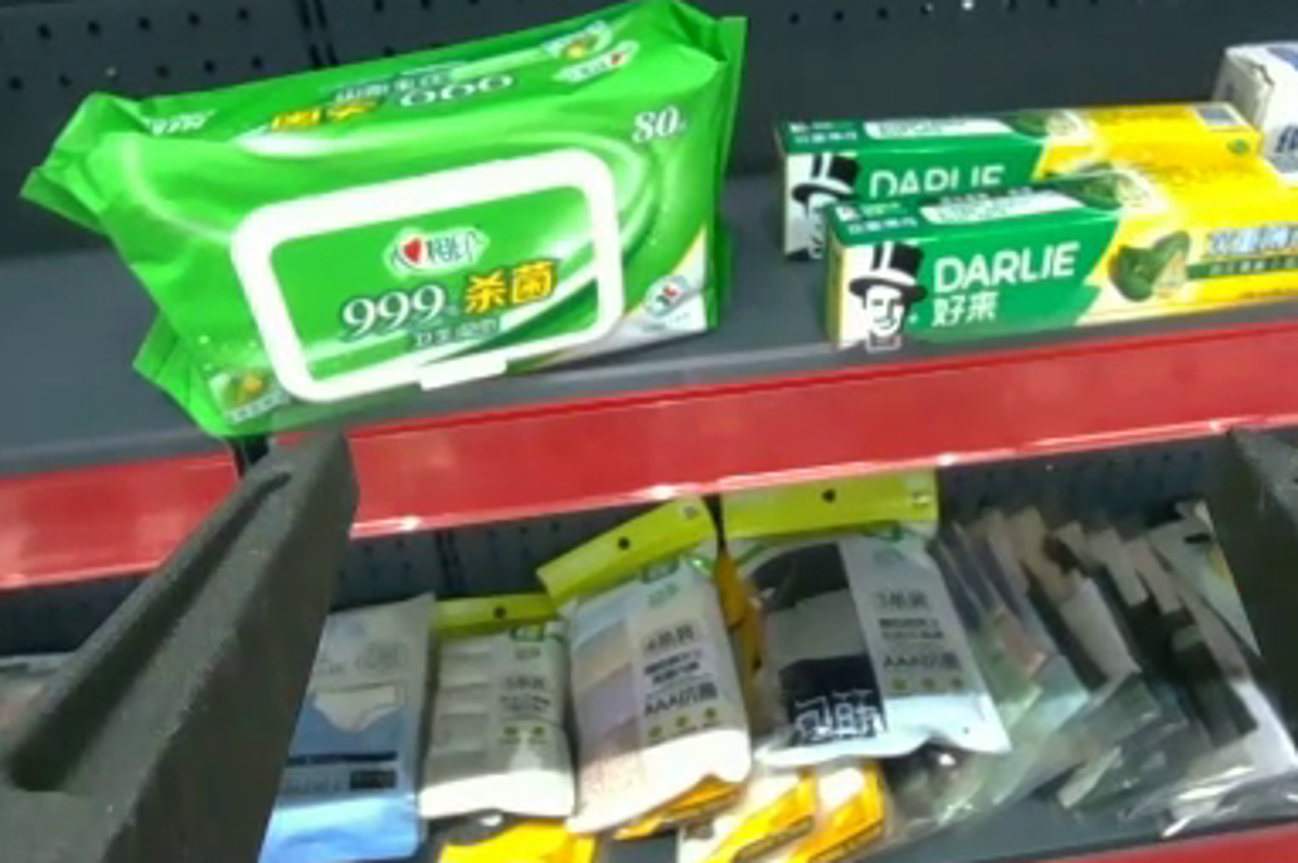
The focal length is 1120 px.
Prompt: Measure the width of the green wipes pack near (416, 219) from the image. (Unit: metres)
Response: 0.107 m

